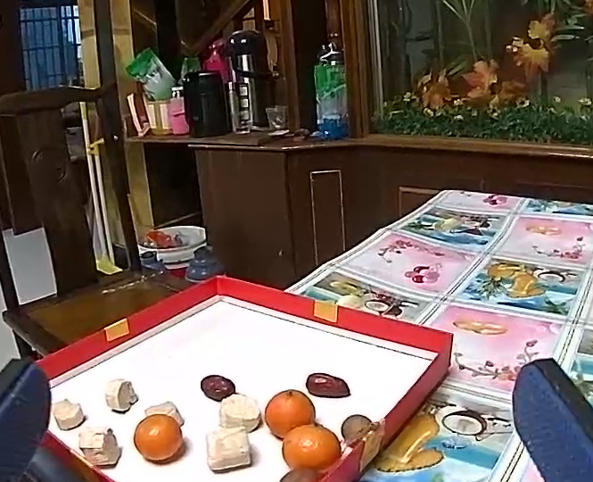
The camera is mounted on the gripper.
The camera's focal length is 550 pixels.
Determine the distance from the point at (465, 142) to the point at (381, 64).
A) 0.2 metres
B) 0.4 metres
C) 0.1 metres
-> B) 0.4 metres
Of the point at (190, 299) and the point at (291, 78), which is a longer way from the camera?
A) the point at (190, 299)
B) the point at (291, 78)
-> B) the point at (291, 78)
For the point at (309, 164) and the point at (206, 311), how much farther from the camera is the first?
A) 3.7 metres
B) 2.1 metres
C) 1.2 metres
D) 6.4 metres
-> C) 1.2 metres
Which is nearer to us in this shot, the point at (121, 356) or the point at (381, 64)?
A) the point at (381, 64)
B) the point at (121, 356)
-> B) the point at (121, 356)
